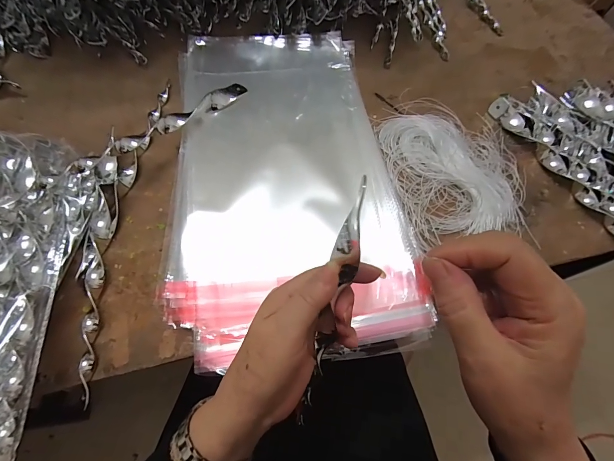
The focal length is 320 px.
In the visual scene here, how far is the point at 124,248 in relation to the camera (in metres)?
0.34

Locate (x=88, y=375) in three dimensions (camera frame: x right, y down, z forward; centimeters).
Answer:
(-19.2, 12.7, 28.0)

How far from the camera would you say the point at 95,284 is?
1.025 ft

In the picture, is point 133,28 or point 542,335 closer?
point 542,335

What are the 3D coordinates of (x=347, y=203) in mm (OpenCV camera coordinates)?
(46, -30, 362)

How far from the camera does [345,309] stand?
243mm

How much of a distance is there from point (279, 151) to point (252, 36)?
0.727 ft

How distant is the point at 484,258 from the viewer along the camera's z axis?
0.535 feet

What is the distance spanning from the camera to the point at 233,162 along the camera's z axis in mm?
380

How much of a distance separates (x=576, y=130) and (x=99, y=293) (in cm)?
59.9

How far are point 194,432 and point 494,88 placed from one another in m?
0.56

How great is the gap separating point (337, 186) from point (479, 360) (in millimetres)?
245

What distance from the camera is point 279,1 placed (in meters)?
0.48

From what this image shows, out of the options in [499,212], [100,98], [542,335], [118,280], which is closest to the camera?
[542,335]

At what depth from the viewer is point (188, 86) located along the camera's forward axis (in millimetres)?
436

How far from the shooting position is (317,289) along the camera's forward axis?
0.22 meters

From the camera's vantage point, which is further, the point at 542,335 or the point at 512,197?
the point at 512,197

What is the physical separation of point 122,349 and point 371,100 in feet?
1.40

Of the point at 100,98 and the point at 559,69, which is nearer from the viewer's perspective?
the point at 100,98

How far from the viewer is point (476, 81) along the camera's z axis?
486 mm

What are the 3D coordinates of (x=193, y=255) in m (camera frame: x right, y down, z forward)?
(-0.116, 0.026, 0.326)

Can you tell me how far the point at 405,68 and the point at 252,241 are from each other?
368 mm

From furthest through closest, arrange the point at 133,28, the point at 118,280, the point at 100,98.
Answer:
1. the point at 133,28
2. the point at 100,98
3. the point at 118,280
